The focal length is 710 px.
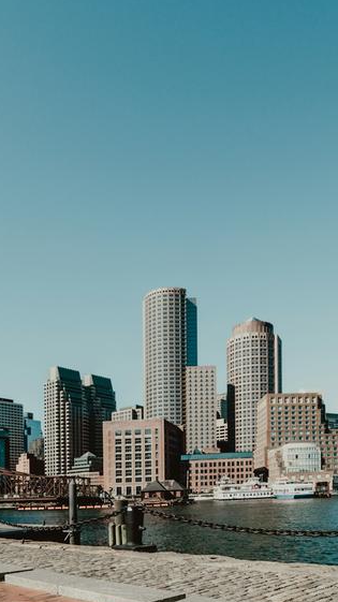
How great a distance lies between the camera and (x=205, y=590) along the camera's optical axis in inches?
467

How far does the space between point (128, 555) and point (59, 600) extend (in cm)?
682

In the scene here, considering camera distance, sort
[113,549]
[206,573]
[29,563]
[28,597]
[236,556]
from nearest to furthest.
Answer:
[28,597] → [206,573] → [29,563] → [113,549] → [236,556]

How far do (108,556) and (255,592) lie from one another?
23.1 feet

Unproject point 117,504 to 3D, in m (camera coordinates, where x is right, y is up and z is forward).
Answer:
(-1.59, -6.29, 21.98)

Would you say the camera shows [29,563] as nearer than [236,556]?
Yes

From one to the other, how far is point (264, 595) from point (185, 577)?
2453 mm

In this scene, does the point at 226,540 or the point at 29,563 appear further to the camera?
the point at 226,540

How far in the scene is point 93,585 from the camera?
11.6 m

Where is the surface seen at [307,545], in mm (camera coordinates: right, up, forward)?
(10982, -19424, 56595)

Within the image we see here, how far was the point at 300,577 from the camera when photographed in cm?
1323

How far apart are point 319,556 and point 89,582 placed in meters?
40.7

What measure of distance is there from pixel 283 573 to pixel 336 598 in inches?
103

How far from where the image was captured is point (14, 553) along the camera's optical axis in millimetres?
19590

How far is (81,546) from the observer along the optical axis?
71.0 ft

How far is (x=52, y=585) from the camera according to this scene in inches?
470

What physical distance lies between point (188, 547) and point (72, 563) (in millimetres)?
44158

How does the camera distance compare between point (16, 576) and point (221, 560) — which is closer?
point (16, 576)

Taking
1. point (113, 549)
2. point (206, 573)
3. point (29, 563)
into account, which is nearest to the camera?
point (206, 573)

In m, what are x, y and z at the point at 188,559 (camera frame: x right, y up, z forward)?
(0.45, -6.04, 16.67)

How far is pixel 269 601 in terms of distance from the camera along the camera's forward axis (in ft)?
35.7

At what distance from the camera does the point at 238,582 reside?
1275 centimetres

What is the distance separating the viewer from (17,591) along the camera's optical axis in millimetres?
12194
